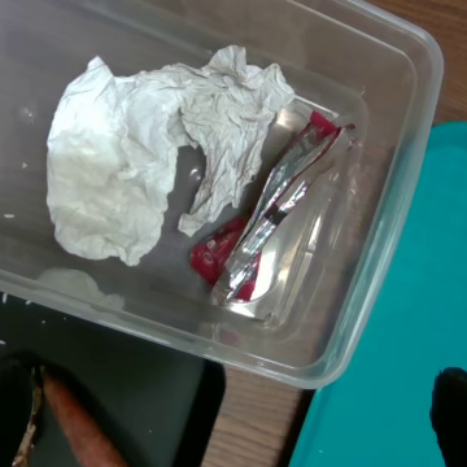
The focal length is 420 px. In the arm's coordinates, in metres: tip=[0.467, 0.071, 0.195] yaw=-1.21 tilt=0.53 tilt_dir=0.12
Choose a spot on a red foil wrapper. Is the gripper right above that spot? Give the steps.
Red foil wrapper: pixel (263, 222)
Going straight down, the gripper lands at: (191, 299)
Error right in the picture ~ 0.044 m
Error up in the picture ~ 0.052 m
Picture right, in the arm's axes = (cos(yaw), sin(yaw)) = (cos(-1.21), sin(-1.21)) = (0.353, -0.936)
Picture up, in the arm's axes = (-sin(yaw), cos(yaw)) = (0.936, 0.353)
Move = error right * picture right + error up * picture up = 0.044 * (0.353, -0.936) + 0.052 * (0.936, 0.353) = (0.064, -0.023) m
Target = tip + move = (0.467, 0.071) + (0.064, -0.023) = (0.531, 0.048) m
Distance to move = sqrt(0.064**2 + (-0.023)**2) = 0.068 m
Lined up (within 0.02 m)? 0.068 >= 0.02, so no
